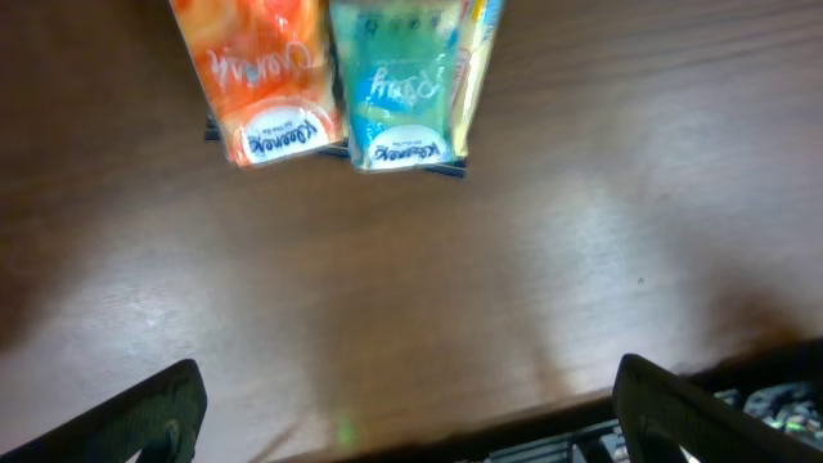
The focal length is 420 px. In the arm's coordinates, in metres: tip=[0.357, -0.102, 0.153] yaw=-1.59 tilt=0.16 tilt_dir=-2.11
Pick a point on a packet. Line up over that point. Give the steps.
Packet: at (255, 39)
Where the gripper would land: (377, 177)
Offset right in the picture ~ -0.044 m
Offset up in the picture ~ 0.060 m
Picture right, in the arm's axes = (cos(yaw), sin(yaw)) = (cos(-1.59), sin(-1.59)) = (-0.019, -1.000)
Picture up, in the arm's axes = (-sin(yaw), cos(yaw)) = (1.000, -0.019)
Move = offset right * picture right + offset up * picture up = -0.044 * (-0.019, -1.000) + 0.060 * (1.000, -0.019) = (0.061, 0.043) m
Goal = tip + move = (0.357, -0.102) + (0.061, 0.043) = (0.418, -0.059) m
Distance to move = sqrt(0.061**2 + 0.043**2) = 0.075 m
Lined up already (within 0.02 m)? 0.075 >= 0.02, so no
